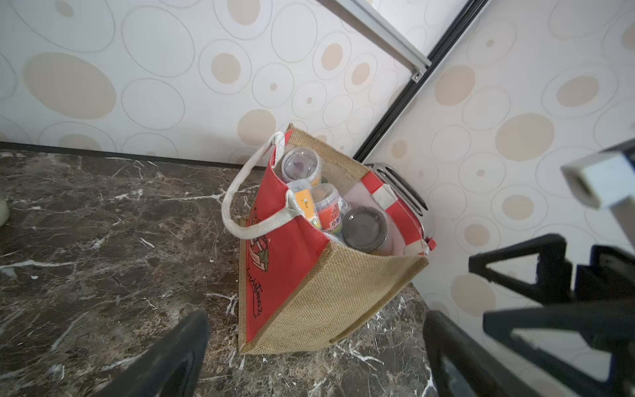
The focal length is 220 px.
To line up with the gripper, the white handle should be shifted sideways, as seen in the image, to the right.
For the bag @ (314, 287) versus the white handle in the camera frame, the vertical direction is down.
